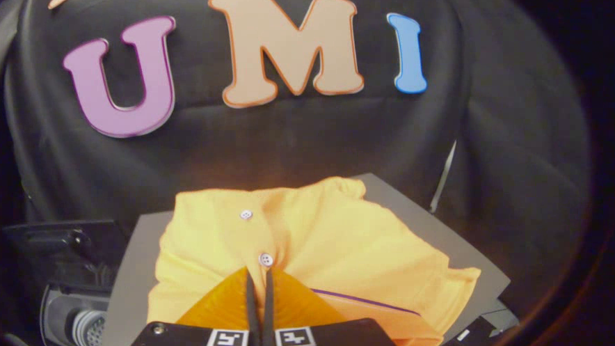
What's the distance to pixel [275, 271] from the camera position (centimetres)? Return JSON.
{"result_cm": 13.4}
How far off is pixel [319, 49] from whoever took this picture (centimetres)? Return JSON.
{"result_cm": 42.5}
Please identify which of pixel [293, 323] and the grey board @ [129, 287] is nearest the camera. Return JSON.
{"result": "pixel [293, 323]"}
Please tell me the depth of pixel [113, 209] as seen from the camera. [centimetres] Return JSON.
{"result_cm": 45.2}
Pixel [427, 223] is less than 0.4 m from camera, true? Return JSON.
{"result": true}
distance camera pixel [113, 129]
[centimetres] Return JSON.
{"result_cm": 37.3}
